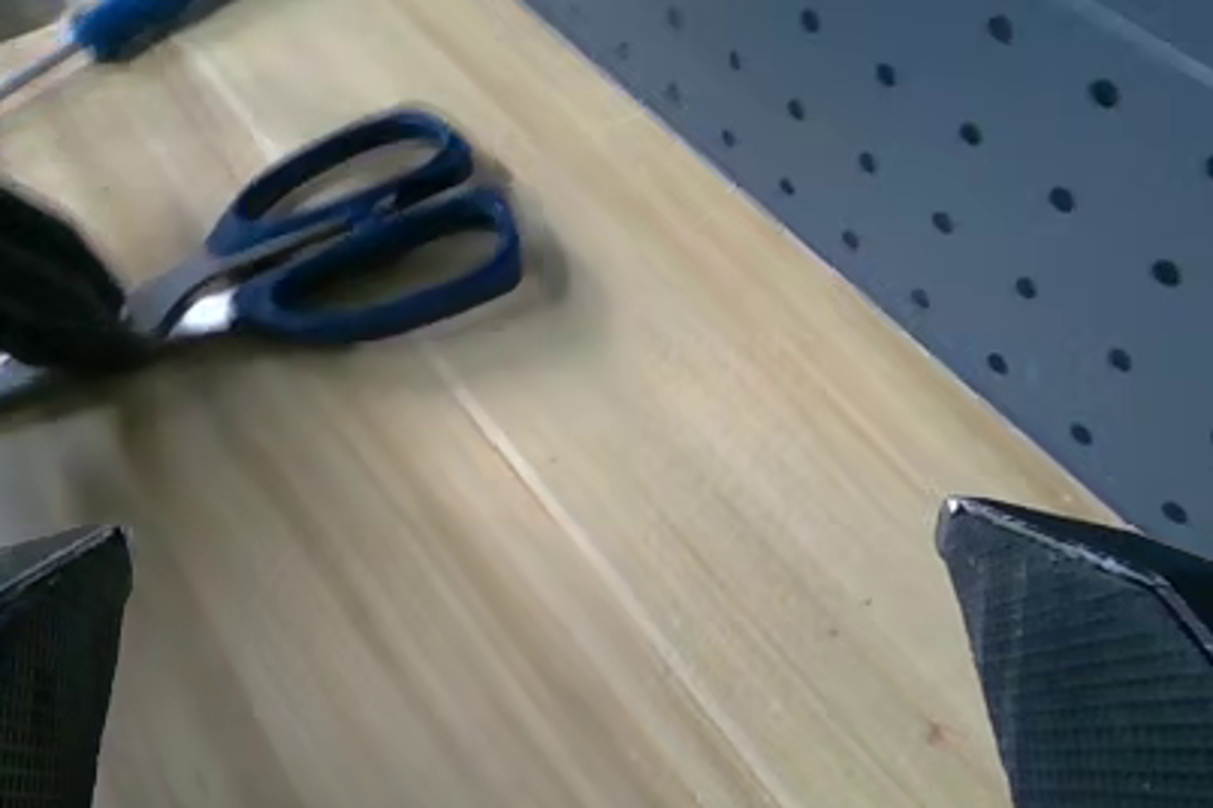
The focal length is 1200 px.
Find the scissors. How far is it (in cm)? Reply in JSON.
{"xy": [270, 272], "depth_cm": 32.1}
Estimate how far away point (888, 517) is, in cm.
26.1
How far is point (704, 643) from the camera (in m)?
0.25
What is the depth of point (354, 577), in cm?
27.1
